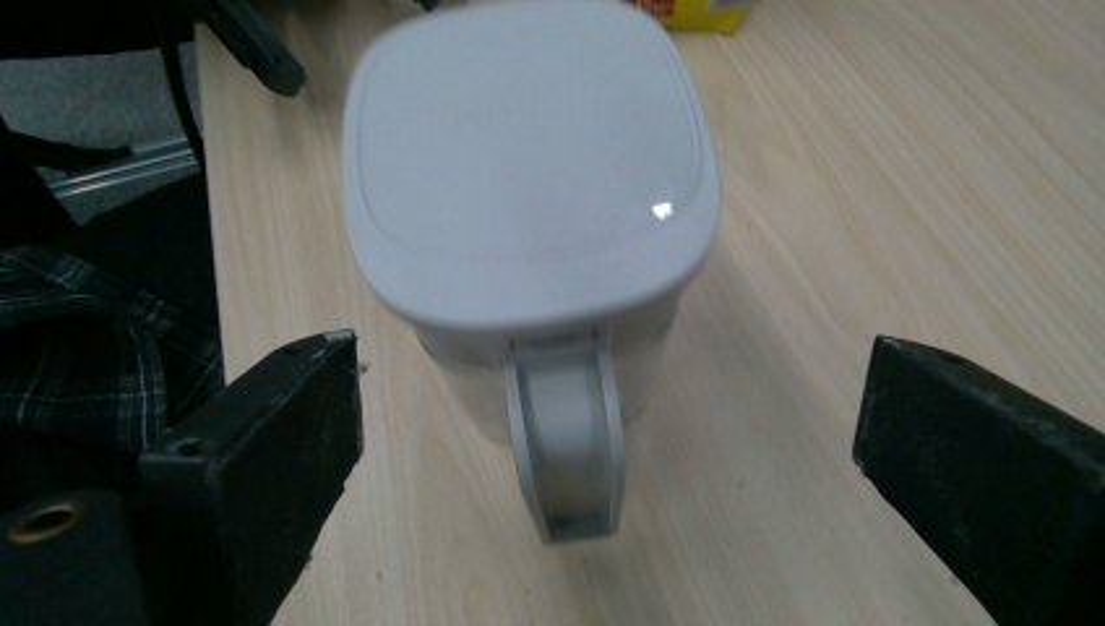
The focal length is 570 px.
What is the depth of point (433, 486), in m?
0.194
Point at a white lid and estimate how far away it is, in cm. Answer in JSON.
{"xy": [530, 176], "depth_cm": 11.9}
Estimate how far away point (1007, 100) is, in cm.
26.7
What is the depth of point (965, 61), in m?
0.280
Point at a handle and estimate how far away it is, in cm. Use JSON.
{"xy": [561, 389], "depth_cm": 11.8}
